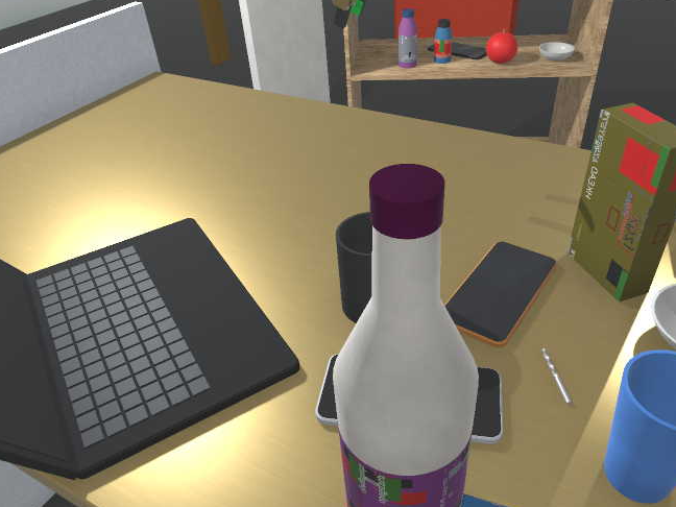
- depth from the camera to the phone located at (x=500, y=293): 593mm.
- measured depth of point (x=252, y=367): 532mm.
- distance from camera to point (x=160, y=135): 972mm.
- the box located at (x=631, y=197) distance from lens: 529mm.
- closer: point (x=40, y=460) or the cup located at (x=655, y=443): The cup located at (x=655, y=443).
